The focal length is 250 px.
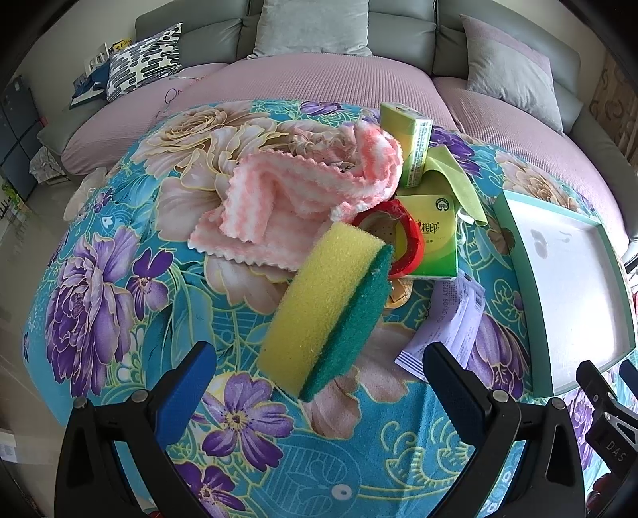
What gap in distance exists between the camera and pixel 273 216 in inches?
8.93

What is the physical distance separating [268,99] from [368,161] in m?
0.360

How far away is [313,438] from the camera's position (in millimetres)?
146

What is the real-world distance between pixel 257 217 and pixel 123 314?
170mm

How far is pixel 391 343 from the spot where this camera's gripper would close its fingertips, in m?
0.077

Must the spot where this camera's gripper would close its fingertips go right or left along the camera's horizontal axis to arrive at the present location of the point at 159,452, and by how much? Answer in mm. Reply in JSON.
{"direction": "left", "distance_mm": 41}

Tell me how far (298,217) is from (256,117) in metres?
0.232

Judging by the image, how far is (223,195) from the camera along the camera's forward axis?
24.6 centimetres

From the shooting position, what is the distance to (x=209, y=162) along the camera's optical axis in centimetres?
27.0

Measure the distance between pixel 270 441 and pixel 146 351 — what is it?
132mm

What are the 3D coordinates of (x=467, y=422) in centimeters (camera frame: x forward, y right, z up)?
(6.5, 5.4, -5.4)

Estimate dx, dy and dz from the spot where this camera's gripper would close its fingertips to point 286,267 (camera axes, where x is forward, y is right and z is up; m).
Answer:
(0.076, -0.027, 0.041)

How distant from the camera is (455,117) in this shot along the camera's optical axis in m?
0.421

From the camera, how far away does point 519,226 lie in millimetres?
225

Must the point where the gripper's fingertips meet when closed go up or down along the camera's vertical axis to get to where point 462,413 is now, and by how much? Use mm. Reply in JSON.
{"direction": "down", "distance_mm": 17}

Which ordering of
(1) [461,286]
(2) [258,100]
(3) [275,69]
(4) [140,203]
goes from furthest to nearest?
(3) [275,69] > (2) [258,100] > (4) [140,203] > (1) [461,286]

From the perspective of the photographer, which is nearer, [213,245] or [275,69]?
[213,245]

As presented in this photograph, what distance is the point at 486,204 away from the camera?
244 mm

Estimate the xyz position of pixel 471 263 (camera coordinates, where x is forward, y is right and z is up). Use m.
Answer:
(0.207, 0.151, 0.011)

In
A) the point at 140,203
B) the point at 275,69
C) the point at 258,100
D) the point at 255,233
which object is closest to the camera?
the point at 255,233

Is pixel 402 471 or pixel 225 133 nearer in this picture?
pixel 402 471

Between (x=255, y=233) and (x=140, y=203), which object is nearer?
(x=255, y=233)

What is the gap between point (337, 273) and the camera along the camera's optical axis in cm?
9.4

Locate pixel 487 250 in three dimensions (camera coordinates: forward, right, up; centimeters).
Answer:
(21.4, 17.9, 2.6)

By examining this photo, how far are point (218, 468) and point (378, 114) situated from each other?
49.3 cm

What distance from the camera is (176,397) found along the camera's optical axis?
69mm

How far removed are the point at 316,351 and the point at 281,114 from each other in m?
0.371
